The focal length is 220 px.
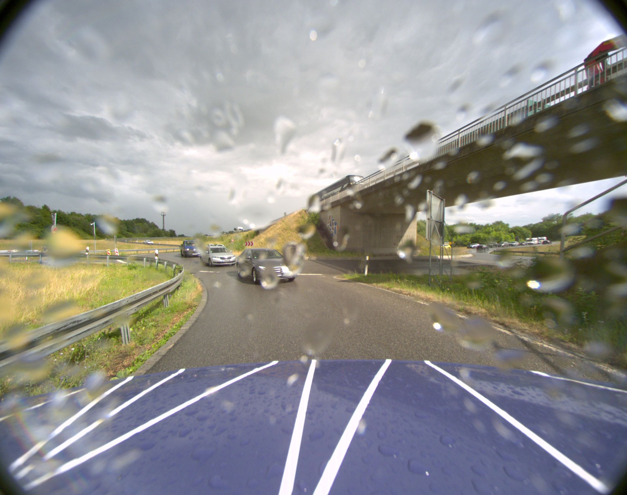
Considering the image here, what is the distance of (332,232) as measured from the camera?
2817 centimetres

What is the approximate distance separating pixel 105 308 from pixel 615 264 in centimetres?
1206

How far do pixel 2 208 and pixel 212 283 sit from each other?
124 m

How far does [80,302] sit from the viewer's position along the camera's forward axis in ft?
23.4

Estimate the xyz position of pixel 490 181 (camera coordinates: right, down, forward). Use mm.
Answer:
(9922, -3888, 12432)

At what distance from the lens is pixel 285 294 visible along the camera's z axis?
26.3ft

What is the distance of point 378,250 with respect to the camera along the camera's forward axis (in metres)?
27.1

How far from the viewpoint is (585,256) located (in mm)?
5505

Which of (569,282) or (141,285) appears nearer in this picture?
(569,282)

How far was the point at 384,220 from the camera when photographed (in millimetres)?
27745

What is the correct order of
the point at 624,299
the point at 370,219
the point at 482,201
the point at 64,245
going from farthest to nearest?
the point at 64,245 → the point at 370,219 → the point at 482,201 → the point at 624,299

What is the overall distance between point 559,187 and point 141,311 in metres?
23.0

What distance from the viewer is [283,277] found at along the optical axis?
902 centimetres

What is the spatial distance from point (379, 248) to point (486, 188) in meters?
14.2

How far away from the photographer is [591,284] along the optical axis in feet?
14.5

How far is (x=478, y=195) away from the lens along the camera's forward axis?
55.0ft

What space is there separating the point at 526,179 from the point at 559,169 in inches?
63.8

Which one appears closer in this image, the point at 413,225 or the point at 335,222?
the point at 335,222

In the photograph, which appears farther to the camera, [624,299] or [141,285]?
[141,285]

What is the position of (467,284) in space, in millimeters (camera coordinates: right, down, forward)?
(6153, 1389, 8889)

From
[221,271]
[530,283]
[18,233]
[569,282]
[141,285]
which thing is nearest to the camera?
[569,282]

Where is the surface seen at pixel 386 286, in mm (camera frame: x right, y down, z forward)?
(2971, 1497, 9133)

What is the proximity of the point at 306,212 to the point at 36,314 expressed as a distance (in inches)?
1119
